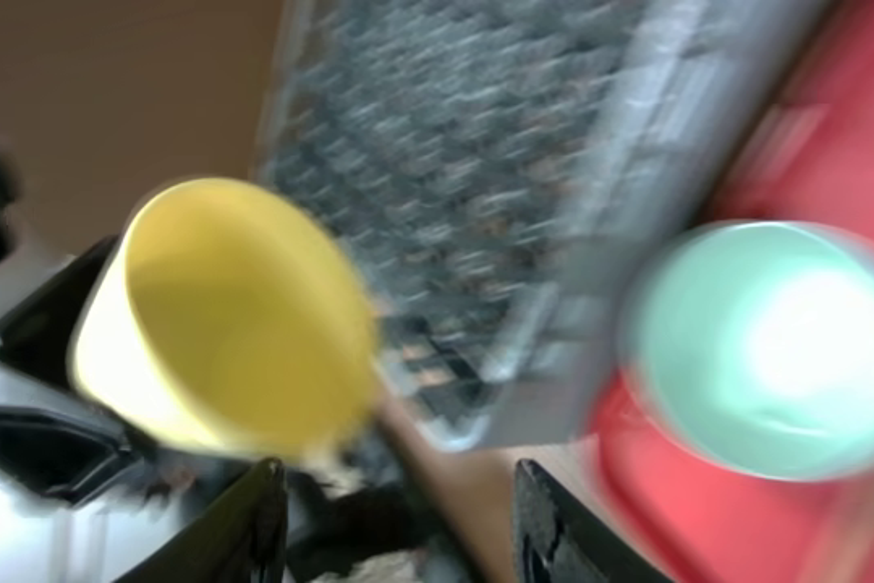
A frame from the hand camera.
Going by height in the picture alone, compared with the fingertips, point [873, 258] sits higher.
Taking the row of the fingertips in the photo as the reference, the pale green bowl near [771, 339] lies above it.
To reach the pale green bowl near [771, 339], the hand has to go right.
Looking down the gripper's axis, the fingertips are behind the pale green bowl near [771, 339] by 173 millimetres.
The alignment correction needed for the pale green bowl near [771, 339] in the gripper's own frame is 199 millimetres right and 69 millimetres down.
